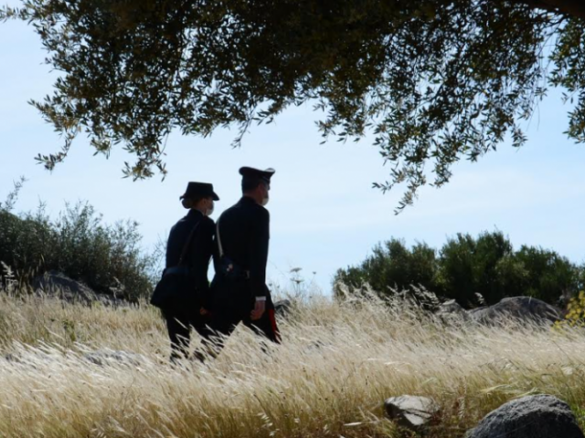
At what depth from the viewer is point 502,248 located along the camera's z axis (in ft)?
58.3

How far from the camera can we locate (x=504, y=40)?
9776mm

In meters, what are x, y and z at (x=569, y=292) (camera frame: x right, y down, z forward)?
(5.76, 1.53, 16.50)

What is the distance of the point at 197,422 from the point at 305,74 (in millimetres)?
3434

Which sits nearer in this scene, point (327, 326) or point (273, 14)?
point (273, 14)

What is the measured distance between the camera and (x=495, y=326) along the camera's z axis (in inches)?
457

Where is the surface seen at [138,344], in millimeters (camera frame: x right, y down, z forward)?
(-2222, 1814, 11526)

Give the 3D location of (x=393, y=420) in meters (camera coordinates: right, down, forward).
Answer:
(0.84, 1.67, 6.60)

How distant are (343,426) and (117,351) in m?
4.58

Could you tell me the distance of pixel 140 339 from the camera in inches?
476

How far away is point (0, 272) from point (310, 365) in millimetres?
13745

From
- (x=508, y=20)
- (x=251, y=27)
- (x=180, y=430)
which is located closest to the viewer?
(x=180, y=430)

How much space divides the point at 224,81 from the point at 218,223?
1.57 meters

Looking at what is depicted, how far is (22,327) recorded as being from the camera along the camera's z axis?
42.3 ft

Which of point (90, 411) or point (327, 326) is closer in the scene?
point (90, 411)

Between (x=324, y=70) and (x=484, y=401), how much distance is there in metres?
3.39

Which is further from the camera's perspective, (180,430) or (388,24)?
(388,24)

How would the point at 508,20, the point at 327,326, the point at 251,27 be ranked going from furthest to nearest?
1. the point at 327,326
2. the point at 508,20
3. the point at 251,27

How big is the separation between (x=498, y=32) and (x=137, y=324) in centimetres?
836

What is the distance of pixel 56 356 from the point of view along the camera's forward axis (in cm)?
800

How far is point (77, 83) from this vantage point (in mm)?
7364

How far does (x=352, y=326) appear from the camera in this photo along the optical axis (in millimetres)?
12633

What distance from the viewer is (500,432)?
19.2 ft
